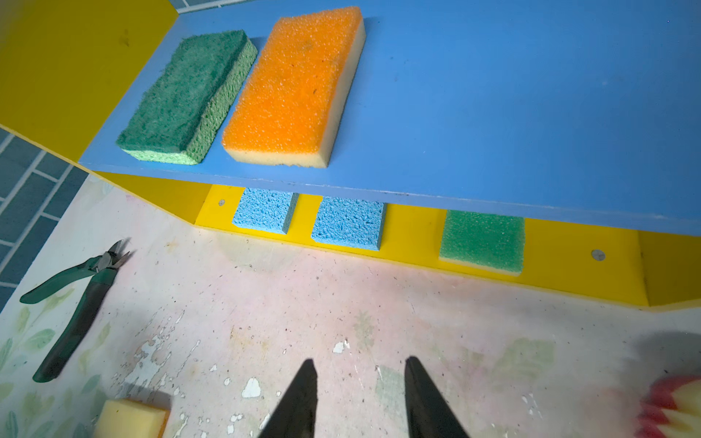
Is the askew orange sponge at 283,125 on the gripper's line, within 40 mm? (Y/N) N
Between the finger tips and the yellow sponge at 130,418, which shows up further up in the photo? In the photo, the finger tips appear further up.
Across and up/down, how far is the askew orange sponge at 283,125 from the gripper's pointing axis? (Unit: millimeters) In the gripper frame, pointing the fingers straight at the askew orange sponge at 283,125 calls for a shift of 42 mm to the left and 73 mm up.
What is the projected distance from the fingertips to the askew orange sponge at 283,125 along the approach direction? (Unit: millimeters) 98 mm along the approach axis.
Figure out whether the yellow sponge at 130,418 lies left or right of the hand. The yellow sponge at 130,418? left.
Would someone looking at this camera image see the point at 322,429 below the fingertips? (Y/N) Y.
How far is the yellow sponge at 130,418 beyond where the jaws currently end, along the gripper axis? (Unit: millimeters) Estimated 89 mm.
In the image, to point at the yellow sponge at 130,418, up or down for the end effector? Go down to aim at the yellow sponge at 130,418.
